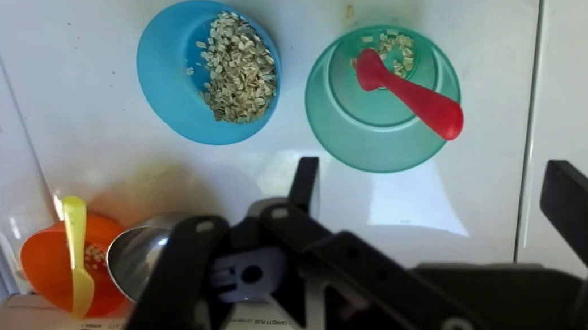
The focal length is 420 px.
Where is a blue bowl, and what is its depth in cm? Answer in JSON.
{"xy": [178, 28], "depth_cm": 35.6}
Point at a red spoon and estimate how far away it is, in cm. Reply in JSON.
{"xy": [435, 108], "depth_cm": 22.9}
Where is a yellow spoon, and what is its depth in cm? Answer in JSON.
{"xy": [74, 207], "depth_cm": 38.6}
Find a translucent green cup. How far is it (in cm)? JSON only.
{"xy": [369, 131], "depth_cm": 38.4}
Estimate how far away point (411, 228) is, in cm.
43.4
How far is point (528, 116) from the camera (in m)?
0.379
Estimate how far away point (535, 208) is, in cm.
41.3
